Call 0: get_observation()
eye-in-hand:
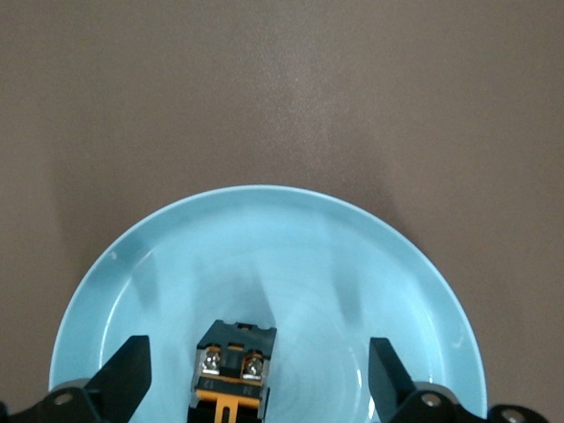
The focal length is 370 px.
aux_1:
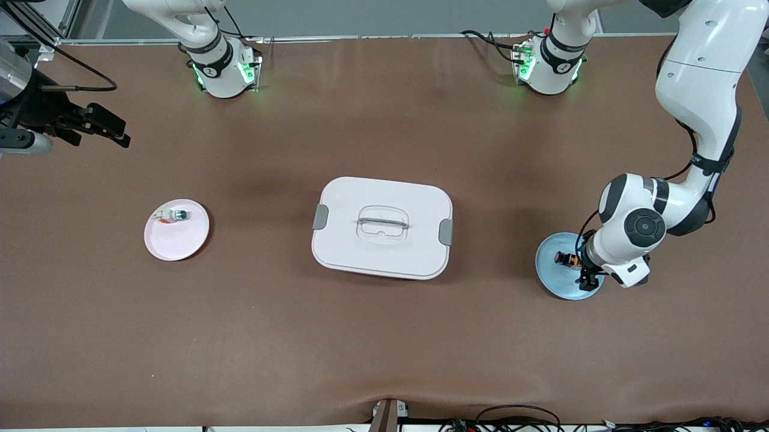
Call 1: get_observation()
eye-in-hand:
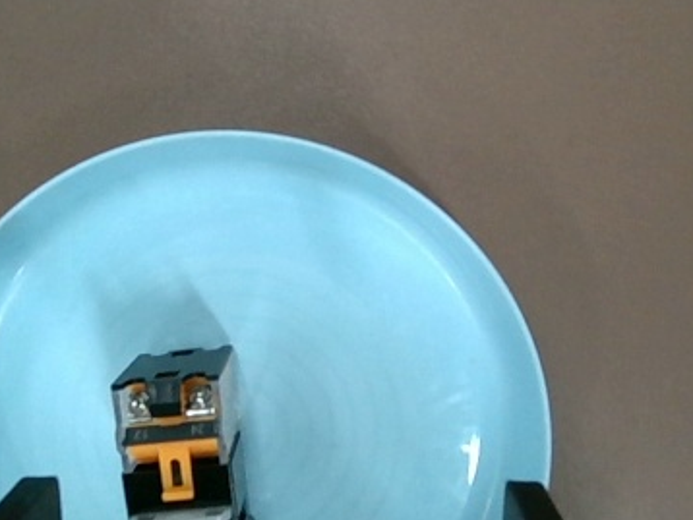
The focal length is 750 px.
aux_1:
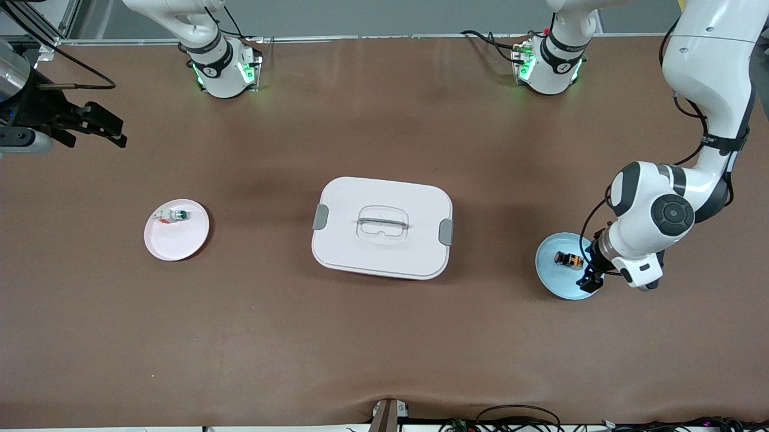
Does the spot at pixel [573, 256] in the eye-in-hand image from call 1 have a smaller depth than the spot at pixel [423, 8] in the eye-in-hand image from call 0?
no

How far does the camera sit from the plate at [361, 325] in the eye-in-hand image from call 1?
22.8 cm

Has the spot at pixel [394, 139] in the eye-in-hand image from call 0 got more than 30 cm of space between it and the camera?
no

